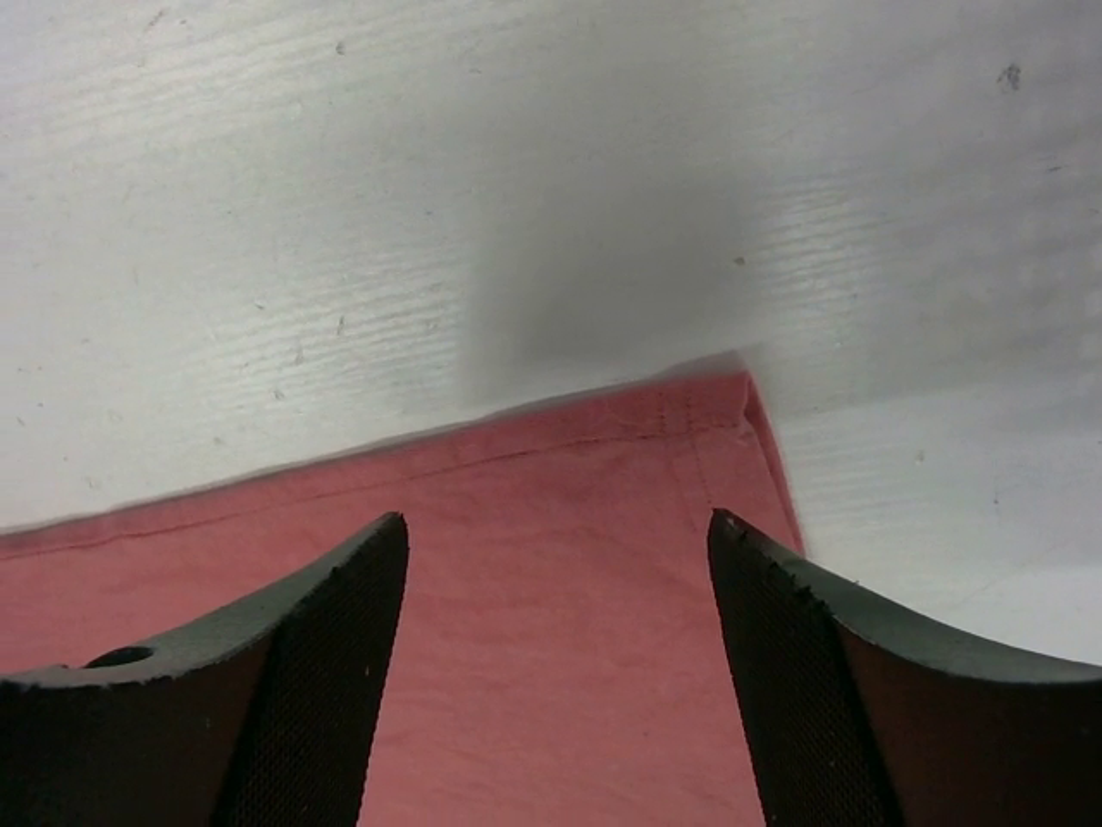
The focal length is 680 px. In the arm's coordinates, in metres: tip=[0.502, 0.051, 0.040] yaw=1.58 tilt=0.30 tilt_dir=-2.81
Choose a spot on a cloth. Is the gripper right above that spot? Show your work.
Cloth: at (560, 693)
Going straight down, the gripper lands at: (569, 438)
Gap right in the picture: about -0.002 m
Gap up in the picture: about -0.108 m
Picture right, in the arm's axes = (cos(yaw), sin(yaw)) = (cos(1.58), sin(1.58)) = (-0.009, 1.000)
Picture up, in the arm's axes = (-sin(yaw), cos(yaw)) = (-1.000, -0.009)
Move = gap right * picture right + gap up * picture up = -0.002 * (-0.009, 1.000) + (-0.108) * (-1.000, -0.009) = (0.108, -0.001) m
Goal = tip + move = (0.502, 0.051) + (0.108, -0.001) = (0.610, 0.050) m
Length of the move = sqrt(0.108^2 + (-0.001)^2) = 0.108 m
Lined up (within 0.02 m)? 0.108 >= 0.02, so no
